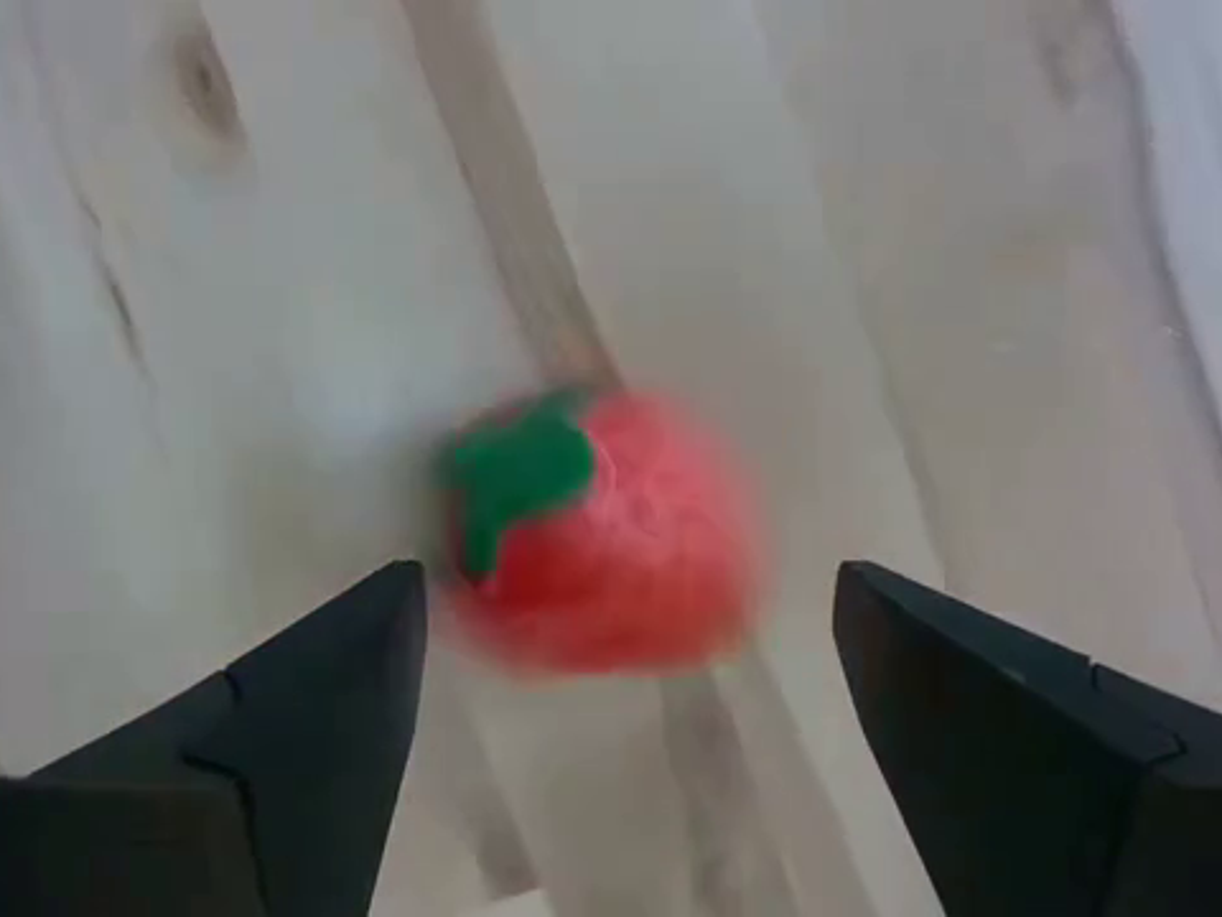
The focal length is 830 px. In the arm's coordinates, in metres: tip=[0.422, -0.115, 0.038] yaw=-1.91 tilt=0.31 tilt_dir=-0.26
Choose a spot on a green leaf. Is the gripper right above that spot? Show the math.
Green leaf: at (523, 467)
Where the gripper would land: (648, 579)
Gap right in the picture ≈ -0.018 m
Gap up in the picture ≈ 0.016 m
Picture right, in the arm's axes = (cos(yaw), sin(yaw)) = (cos(-1.91), sin(-1.91)) = (-0.333, -0.943)
Picture up, in the arm's axes = (-sin(yaw), cos(yaw)) = (0.943, -0.333)
Move = gap right × picture right + gap up × picture up = -0.018 × (-0.333, -0.943) + 0.016 × (0.943, -0.333) = (0.021, 0.012) m
Goal = tip + move = (0.422, -0.115) + (0.021, 0.012) = (0.443, -0.103) m
Length of the move = √(0.021² + 0.012²) = 0.024 m
Lined up (within 0.02 m)? 0.024 ≥ 0.02, so no
